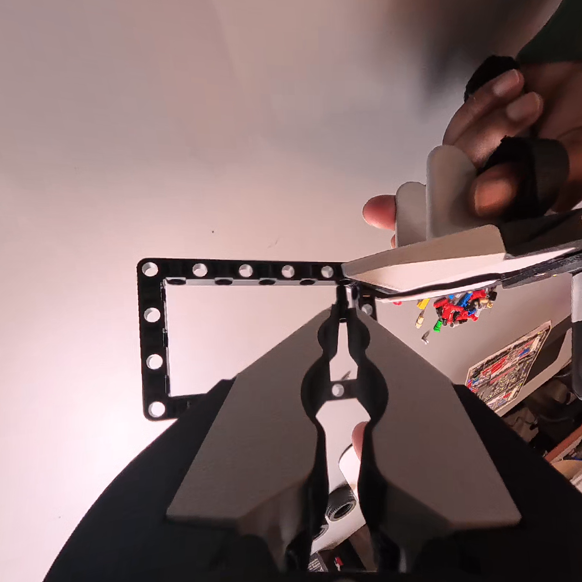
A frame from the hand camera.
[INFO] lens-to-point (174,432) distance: 81 millimeters
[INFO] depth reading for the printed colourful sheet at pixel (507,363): 494 millimeters
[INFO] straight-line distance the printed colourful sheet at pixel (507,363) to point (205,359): 451 millimeters
